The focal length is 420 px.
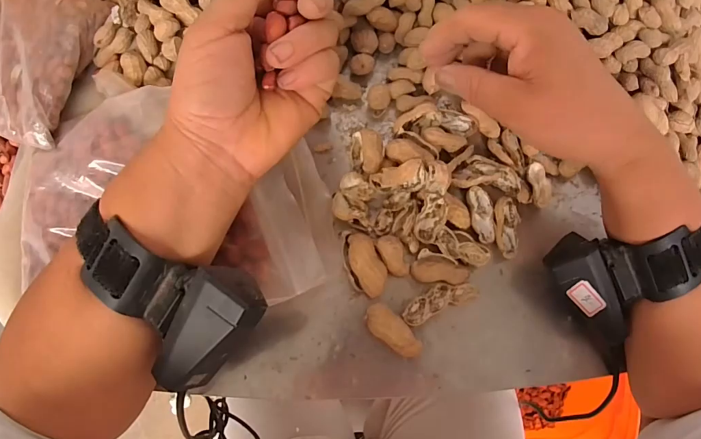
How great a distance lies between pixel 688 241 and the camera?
16.3cm

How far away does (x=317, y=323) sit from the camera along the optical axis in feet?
0.799

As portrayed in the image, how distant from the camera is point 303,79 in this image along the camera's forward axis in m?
0.202

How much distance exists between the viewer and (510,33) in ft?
0.580

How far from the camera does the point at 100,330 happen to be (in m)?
0.171

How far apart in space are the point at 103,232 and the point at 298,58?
0.124 m

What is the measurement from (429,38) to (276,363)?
8.12 inches

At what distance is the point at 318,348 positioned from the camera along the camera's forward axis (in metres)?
0.242

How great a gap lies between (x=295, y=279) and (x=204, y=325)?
56 millimetres

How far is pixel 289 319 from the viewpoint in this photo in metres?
0.247

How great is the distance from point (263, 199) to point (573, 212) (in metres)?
0.204

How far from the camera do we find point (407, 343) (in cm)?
22.8

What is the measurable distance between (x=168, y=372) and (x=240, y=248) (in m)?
0.088

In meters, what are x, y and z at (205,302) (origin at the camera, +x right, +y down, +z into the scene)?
(-0.065, 0.036, 0.176)

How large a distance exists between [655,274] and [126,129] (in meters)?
0.333

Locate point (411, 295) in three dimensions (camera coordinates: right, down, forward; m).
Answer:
(0.037, 0.046, 0.247)

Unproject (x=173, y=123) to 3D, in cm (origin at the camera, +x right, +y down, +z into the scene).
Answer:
(-8.5, -4.7, 18.5)

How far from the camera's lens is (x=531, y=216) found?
0.265 meters
